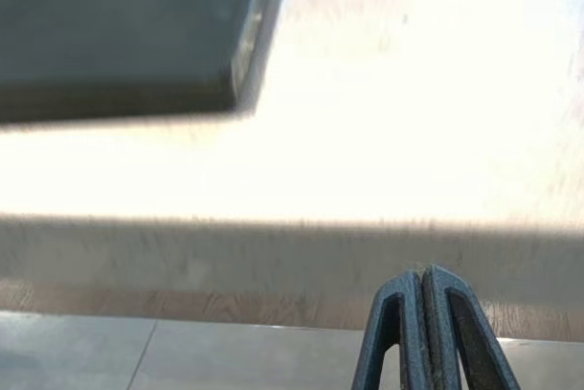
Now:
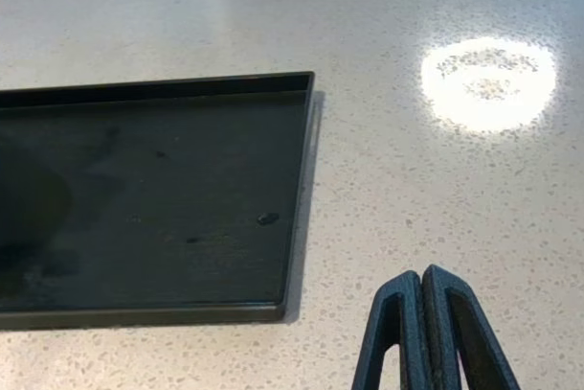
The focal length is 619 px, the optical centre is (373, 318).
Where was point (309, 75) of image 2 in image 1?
out of view
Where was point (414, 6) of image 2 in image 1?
out of view
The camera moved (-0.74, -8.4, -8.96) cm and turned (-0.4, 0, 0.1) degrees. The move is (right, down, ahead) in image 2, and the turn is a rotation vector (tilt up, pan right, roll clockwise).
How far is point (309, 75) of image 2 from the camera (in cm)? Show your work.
Match in image 1: out of view, so can't triangulate
Depth by eye: about 47.1 cm
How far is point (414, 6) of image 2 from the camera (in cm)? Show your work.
Match in image 1: out of view, so can't triangulate
Depth by eye: about 56.2 cm
